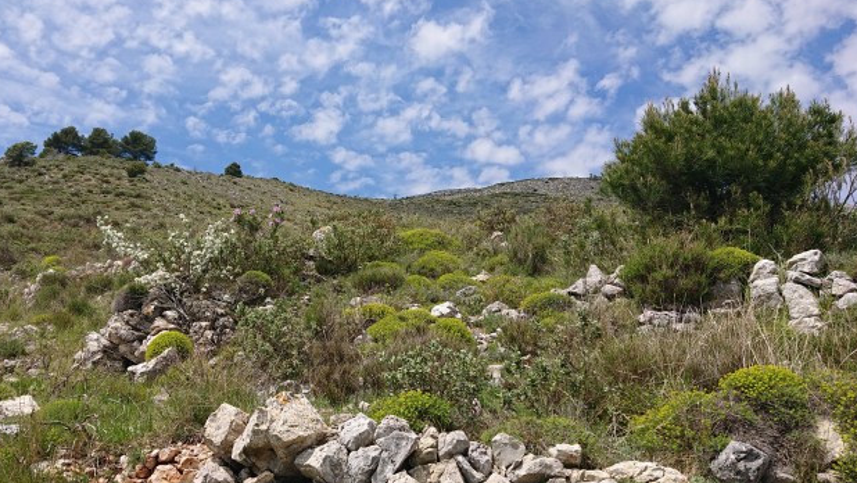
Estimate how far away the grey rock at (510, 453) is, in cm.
405.1
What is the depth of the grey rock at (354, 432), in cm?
417.2
